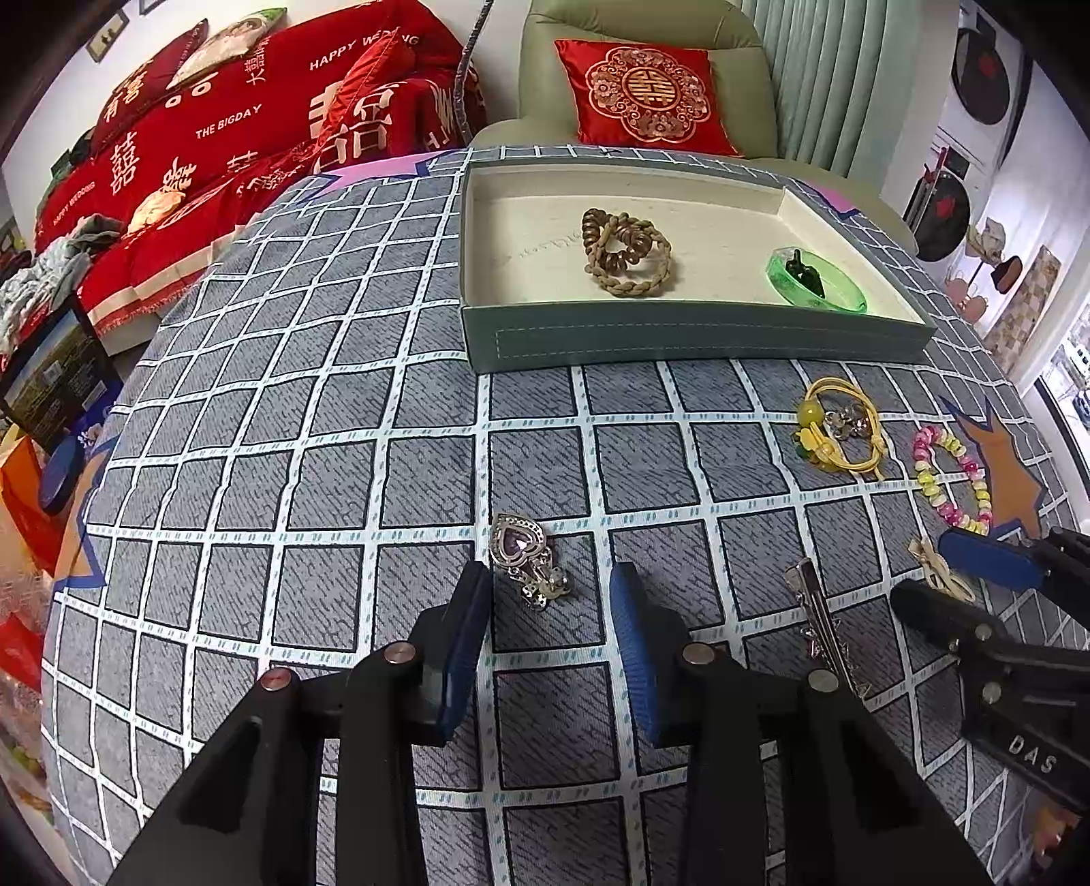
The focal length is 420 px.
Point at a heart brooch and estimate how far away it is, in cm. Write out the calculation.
Pixel: (524, 558)
Opposite edges: (499, 513), (549, 605)
Span in the image = √((549 − 499)² + (605 − 513)²) = 105 px
True span ≈ 3.4 cm
Distance from the camera = focal length × true span ÷ span in the image = 420 × 3.4 ÷ 105 = 13.6 cm
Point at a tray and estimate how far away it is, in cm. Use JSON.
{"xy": [681, 337], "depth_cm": 17.0}
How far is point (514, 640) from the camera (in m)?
0.12
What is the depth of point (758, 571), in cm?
12.9
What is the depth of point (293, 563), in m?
0.13
